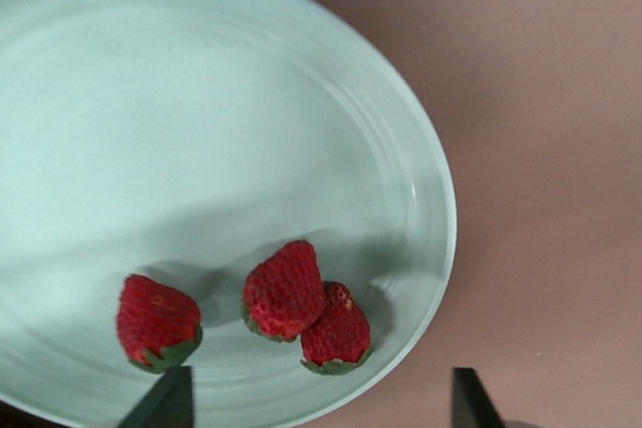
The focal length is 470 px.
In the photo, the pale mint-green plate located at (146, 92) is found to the left of the gripper.
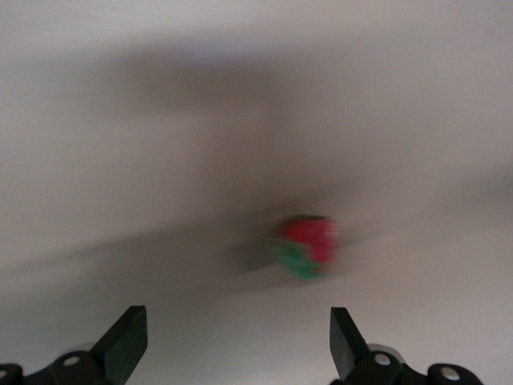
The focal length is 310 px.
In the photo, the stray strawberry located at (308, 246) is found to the right of the gripper.
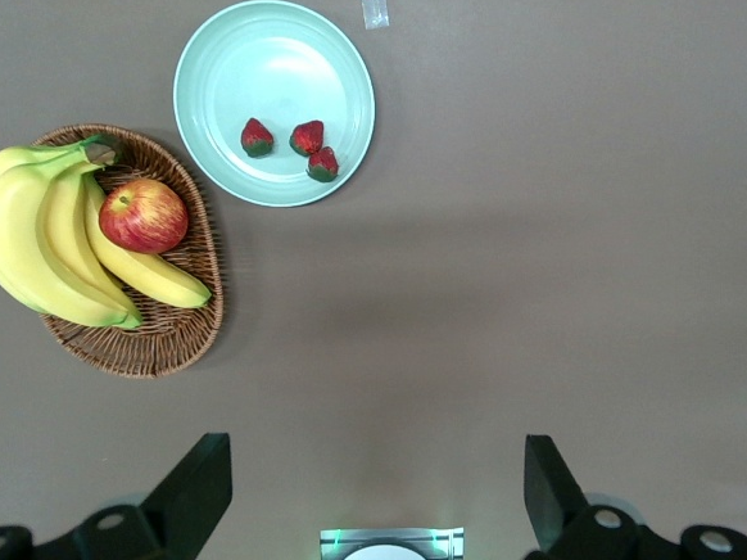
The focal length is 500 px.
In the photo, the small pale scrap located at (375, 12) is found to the left of the gripper.
